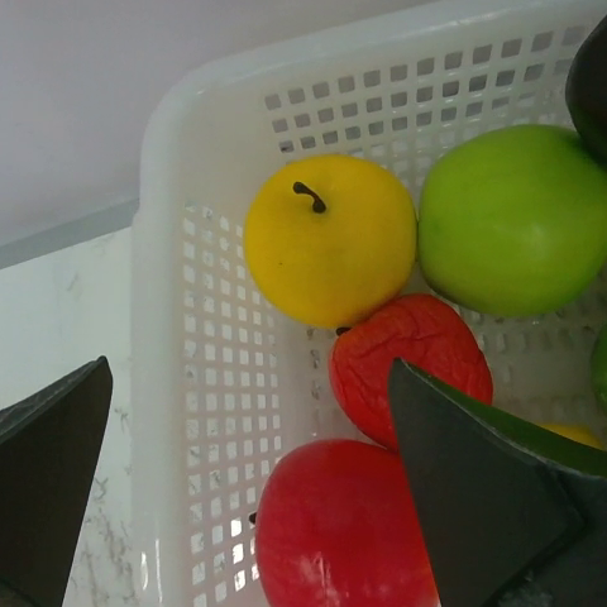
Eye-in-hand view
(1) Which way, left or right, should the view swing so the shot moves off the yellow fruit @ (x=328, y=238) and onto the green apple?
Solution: right
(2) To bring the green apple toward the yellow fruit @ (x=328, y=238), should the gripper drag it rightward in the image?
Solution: no
